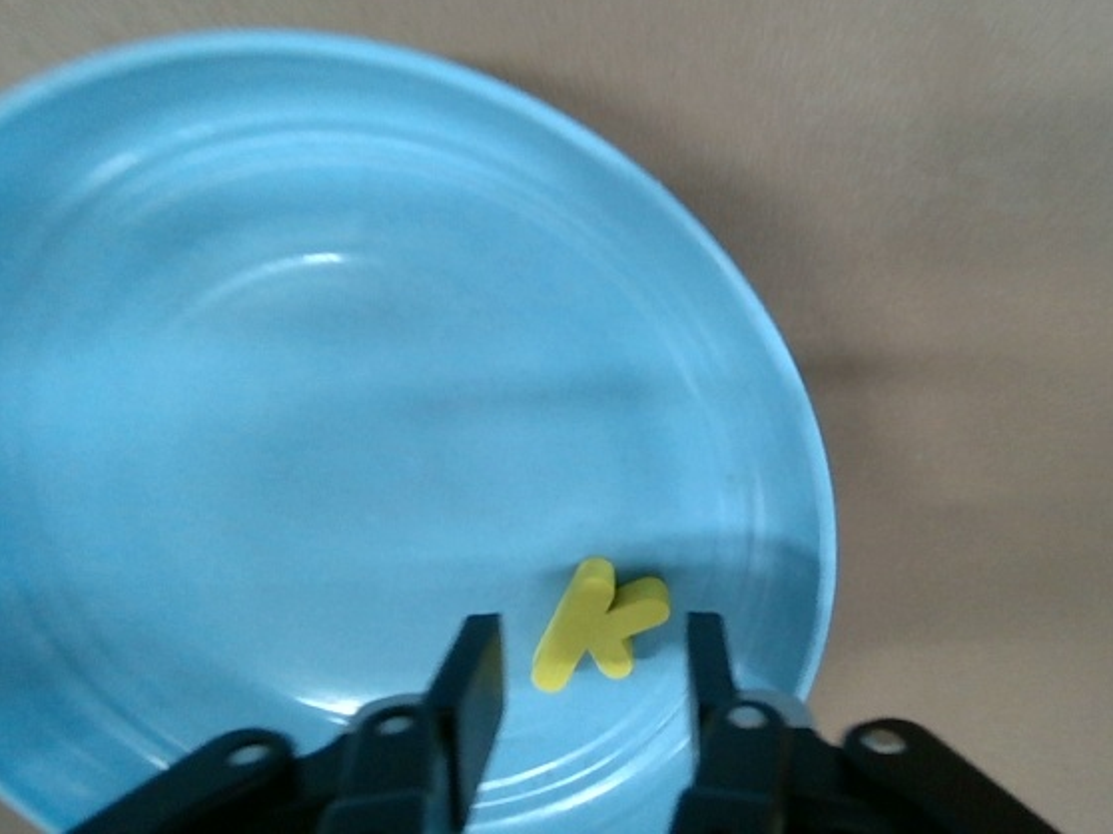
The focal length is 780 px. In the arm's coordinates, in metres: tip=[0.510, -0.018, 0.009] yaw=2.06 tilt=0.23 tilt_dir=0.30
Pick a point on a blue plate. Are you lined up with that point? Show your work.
Blue plate: pixel (368, 350)
Going straight down, the gripper lands at: (596, 637)
Error right in the picture ≈ -0.045 m
Error up in the picture ≈ 0.064 m
Picture right, in the arm's axes = (cos(yaw), sin(yaw)) = (cos(2.06), sin(2.06)) = (-0.470, 0.883)
Picture up, in the arm's axes = (-sin(yaw), cos(yaw)) = (-0.883, -0.470)
Move = error right × picture right + error up × picture up = -0.045 × (-0.470, 0.883) + 0.064 × (-0.883, -0.470) = (-0.035, -0.070) m
Target = tip + move = (0.510, -0.018) + (-0.035, -0.070) = (0.475, -0.088) m
Length of the move = √((-0.035)² + (-0.070)²) = 0.078 m
Lined up (within 0.02 m)? 0.078 ≥ 0.02, so no
